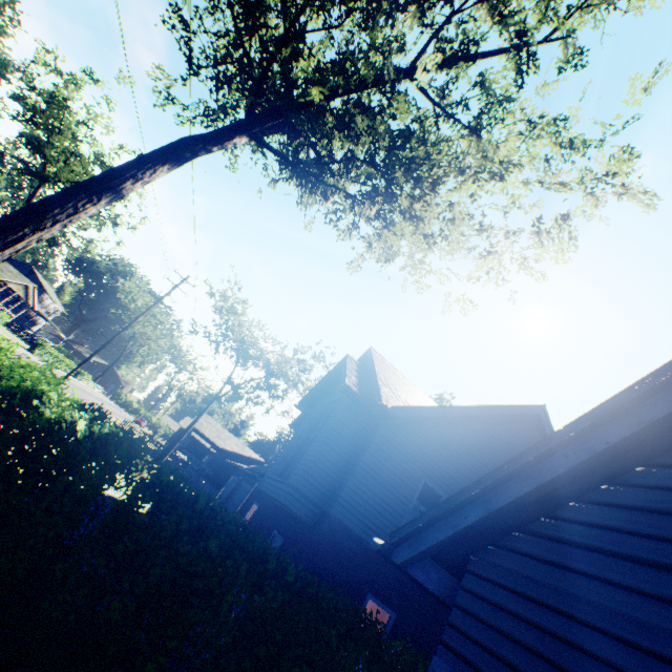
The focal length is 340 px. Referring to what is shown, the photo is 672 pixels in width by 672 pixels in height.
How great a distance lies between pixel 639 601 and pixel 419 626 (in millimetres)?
9414

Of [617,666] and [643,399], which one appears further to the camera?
[643,399]

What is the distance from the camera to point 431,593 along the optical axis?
152 inches

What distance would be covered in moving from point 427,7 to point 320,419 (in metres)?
13.0

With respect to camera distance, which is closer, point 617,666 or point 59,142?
point 617,666

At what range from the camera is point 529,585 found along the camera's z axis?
115 inches

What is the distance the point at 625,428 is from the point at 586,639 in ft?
5.04

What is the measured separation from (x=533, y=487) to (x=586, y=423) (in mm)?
707

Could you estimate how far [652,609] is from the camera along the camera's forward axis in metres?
2.22

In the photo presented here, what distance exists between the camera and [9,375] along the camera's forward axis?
4898 millimetres

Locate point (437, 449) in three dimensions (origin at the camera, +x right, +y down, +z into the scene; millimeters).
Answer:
(3371, 3791, 11180)

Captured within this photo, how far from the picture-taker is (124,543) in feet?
16.0

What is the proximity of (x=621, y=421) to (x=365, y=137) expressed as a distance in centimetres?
724

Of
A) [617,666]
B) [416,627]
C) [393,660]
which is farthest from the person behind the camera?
[416,627]

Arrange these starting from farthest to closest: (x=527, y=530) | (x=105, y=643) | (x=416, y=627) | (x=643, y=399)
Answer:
(x=416, y=627) > (x=105, y=643) > (x=527, y=530) > (x=643, y=399)

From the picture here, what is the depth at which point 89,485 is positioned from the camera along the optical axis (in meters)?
4.84

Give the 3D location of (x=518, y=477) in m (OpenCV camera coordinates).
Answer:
(1.70, 1.32, 3.13)

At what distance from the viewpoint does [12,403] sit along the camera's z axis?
476 cm

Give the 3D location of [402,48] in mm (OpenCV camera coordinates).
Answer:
(1849, -7966, 9320)

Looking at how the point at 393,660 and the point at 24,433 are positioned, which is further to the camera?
the point at 393,660

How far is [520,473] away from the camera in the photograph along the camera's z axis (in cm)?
313

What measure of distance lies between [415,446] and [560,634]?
8.52m

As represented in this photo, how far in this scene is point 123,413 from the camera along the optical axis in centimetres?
6794
